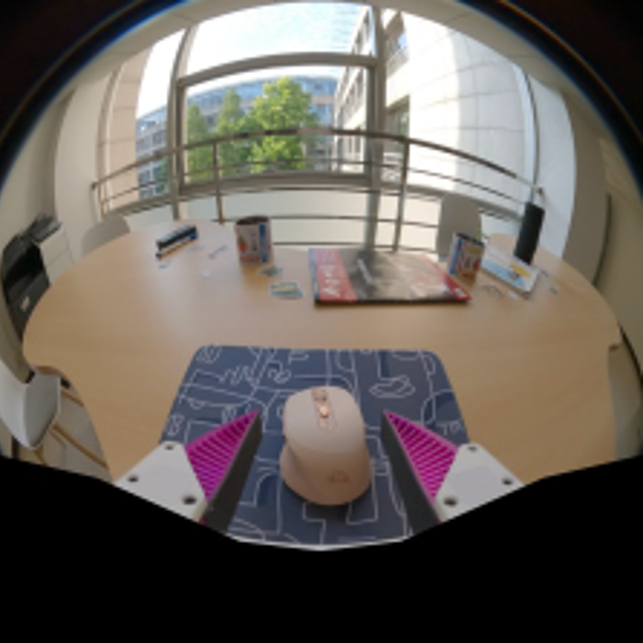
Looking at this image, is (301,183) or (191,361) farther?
(301,183)

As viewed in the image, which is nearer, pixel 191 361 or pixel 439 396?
pixel 439 396

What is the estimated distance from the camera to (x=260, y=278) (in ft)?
1.466

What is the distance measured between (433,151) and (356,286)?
1.731 m

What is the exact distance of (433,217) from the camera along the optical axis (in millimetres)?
1706

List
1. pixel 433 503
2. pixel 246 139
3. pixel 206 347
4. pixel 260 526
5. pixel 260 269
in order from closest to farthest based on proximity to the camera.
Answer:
pixel 433 503, pixel 260 526, pixel 206 347, pixel 260 269, pixel 246 139

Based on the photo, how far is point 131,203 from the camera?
1.579m

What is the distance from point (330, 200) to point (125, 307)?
1.618 meters

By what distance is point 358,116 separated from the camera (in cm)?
127.6

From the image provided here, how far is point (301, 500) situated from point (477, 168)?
7.498 feet

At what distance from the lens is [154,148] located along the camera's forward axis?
1294 mm

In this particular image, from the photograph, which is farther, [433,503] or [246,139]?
[246,139]

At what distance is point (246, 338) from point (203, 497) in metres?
0.264

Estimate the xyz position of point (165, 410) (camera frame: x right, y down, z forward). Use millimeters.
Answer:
(-168, 97, 222)

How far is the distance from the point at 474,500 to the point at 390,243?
195.4 centimetres

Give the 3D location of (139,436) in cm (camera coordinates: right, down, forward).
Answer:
(-19.1, 12.1, 19.0)

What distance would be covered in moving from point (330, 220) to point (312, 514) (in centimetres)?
186.0

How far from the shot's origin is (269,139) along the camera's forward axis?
1.368 m

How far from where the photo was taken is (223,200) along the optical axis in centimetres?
163.6

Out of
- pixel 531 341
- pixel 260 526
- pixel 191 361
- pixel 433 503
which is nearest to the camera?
pixel 433 503

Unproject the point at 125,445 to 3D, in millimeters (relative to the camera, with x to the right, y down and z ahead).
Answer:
(-208, 132, 177)

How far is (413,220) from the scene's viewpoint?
67.92 inches

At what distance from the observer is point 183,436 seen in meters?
0.200
